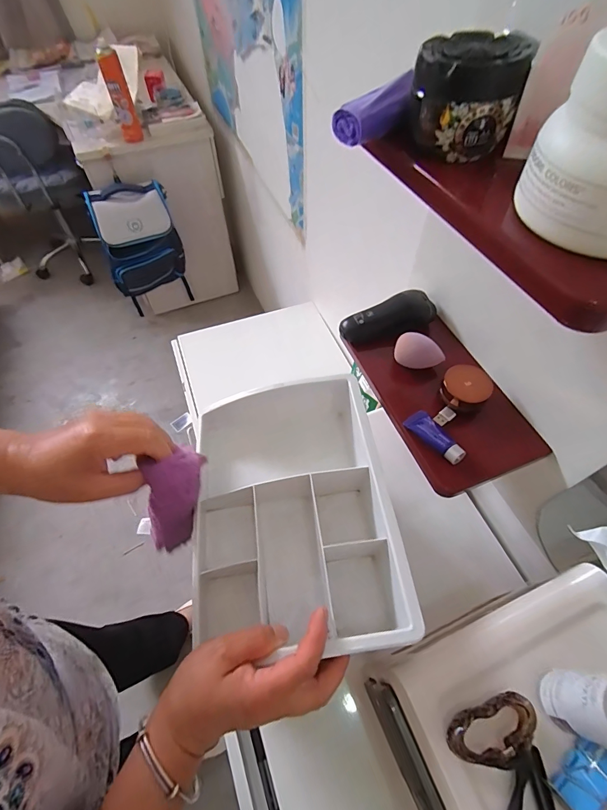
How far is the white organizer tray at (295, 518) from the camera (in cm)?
40.1
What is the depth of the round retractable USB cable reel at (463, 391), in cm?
41.7
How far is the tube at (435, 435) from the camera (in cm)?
39.3
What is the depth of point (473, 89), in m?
0.212
